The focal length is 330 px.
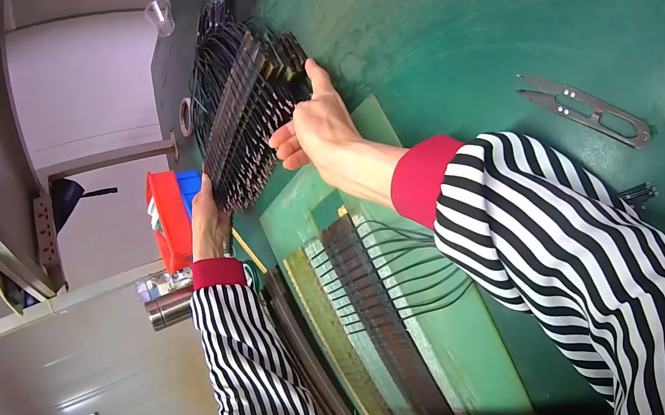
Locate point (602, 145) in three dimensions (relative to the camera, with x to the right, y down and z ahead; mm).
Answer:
(174, -43, 162)

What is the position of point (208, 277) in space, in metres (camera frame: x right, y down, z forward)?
(-0.170, 0.090, 0.420)

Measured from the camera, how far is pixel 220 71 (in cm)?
41.8

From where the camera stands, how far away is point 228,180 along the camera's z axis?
472 millimetres

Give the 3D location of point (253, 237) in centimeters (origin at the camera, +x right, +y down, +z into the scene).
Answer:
(-14.0, 5.1, 56.8)

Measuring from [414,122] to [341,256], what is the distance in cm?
17.9

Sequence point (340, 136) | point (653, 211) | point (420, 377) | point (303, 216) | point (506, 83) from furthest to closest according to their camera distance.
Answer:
point (303, 216), point (420, 377), point (340, 136), point (506, 83), point (653, 211)

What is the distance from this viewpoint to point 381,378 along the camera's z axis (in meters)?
0.383

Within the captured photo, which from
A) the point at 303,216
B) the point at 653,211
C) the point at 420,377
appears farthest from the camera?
the point at 303,216

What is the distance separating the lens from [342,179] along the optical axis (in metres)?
0.256

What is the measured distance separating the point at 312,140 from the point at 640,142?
0.786 feet

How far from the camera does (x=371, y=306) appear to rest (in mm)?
361

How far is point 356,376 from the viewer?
0.418 meters

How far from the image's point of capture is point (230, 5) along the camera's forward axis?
486 mm

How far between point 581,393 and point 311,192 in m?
0.362

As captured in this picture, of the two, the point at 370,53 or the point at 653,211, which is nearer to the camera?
the point at 653,211

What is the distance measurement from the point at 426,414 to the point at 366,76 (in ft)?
1.258

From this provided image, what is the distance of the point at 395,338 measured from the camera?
0.345 metres

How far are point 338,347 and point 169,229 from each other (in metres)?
0.403

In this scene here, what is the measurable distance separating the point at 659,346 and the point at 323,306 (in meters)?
0.388

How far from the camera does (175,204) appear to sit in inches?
24.87

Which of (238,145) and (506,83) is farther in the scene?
(238,145)
